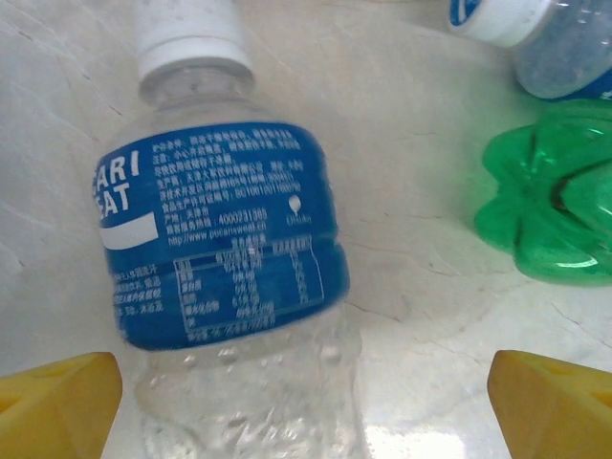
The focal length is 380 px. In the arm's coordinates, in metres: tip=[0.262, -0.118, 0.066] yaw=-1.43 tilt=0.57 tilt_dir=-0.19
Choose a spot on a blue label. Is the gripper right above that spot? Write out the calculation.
Blue label: pixel (220, 229)
Where the gripper would land: (276, 334)
Error right in the image ≈ -0.020 m
Error up in the image ≈ 0.034 m
Image right, in the arm's axes = (cos(yaw), sin(yaw)) = (cos(-1.43), sin(-1.43)) = (0.140, -0.990)
Image up, in the arm's axes = (-sin(yaw), cos(yaw)) = (0.990, 0.140)
Move = error right * image right + error up * image up = -0.020 * (0.140, -0.990) + 0.034 * (0.990, 0.140) = (0.031, 0.025) m
Goal = tip + move = (0.262, -0.118) + (0.031, 0.025) = (0.293, -0.093) m
Length of the move = sqrt(0.031^2 + 0.025^2) = 0.040 m
Lined up (within 0.02 m)? 0.040 >= 0.02, so no
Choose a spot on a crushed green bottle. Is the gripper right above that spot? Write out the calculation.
Crushed green bottle: pixel (549, 215)
Where the gripper would land: (276, 334)
Error right in the image ≈ 0.080 m
Error up in the image ≈ 0.041 m
Image right, in the arm's axes = (cos(yaw), sin(yaw)) = (cos(-1.43), sin(-1.43)) = (0.140, -0.990)
Image up, in the arm's axes = (-sin(yaw), cos(yaw)) = (0.990, 0.140)
Move = error right * image right + error up * image up = 0.080 * (0.140, -0.990) + 0.041 * (0.990, 0.140) = (0.052, -0.073) m
Goal = tip + move = (0.262, -0.118) + (0.052, -0.073) = (0.314, -0.191) m
Length of the move = sqrt(0.052^2 + (-0.073)^2) = 0.090 m
Lined up (within 0.02 m)? 0.090 >= 0.02, so no
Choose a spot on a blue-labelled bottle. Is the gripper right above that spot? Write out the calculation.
Blue-labelled bottle: pixel (226, 258)
Where the gripper would land: (276, 334)
Error right in the image ≈ -0.019 m
Error up in the image ≈ 0.028 m
Image right, in the arm's axes = (cos(yaw), sin(yaw)) = (cos(-1.43), sin(-1.43)) = (0.140, -0.990)
Image up, in the arm's axes = (-sin(yaw), cos(yaw)) = (0.990, 0.140)
Move = error right * image right + error up * image up = -0.019 * (0.140, -0.990) + 0.028 * (0.990, 0.140) = (0.025, 0.023) m
Goal = tip + move = (0.262, -0.118) + (0.025, 0.023) = (0.287, -0.095) m
Length of the move = sqrt(0.025^2 + 0.023^2) = 0.034 m
Lined up (within 0.02 m)? 0.034 >= 0.02, so no
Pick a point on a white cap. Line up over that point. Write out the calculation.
White cap: pixel (502, 23)
Where the gripper would land: (276, 334)
Error right in the image ≈ 0.068 m
Error up in the image ≈ 0.104 m
Image right, in the arm's axes = (cos(yaw), sin(yaw)) = (cos(-1.43), sin(-1.43)) = (0.140, -0.990)
Image up, in the arm's axes = (-sin(yaw), cos(yaw)) = (0.990, 0.140)
Move = error right * image right + error up * image up = 0.068 * (0.140, -0.990) + 0.104 * (0.990, 0.140) = (0.112, -0.053) m
Goal = tip + move = (0.262, -0.118) + (0.112, -0.053) = (0.374, -0.171) m
Length of the move = sqrt(0.112^2 + (-0.053)^2) = 0.124 m
Lined up before the move (within 0.02 m)? 0.124 >= 0.02, so no
